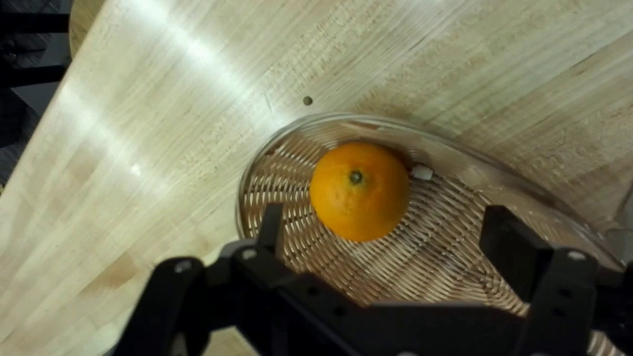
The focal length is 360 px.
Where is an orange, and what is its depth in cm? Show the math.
Position in the image: (360, 196)
Opposite edges: (359, 141), (359, 242)
Apparent size = 242 - 141 = 101 px
True size ≈ 5.8 cm
Distance from the camera = focal length × true size / apparent size = 360 × 5.8 / 101 = 20.7 cm
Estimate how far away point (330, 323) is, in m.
0.079
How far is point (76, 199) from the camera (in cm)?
38.7
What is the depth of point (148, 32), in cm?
27.4
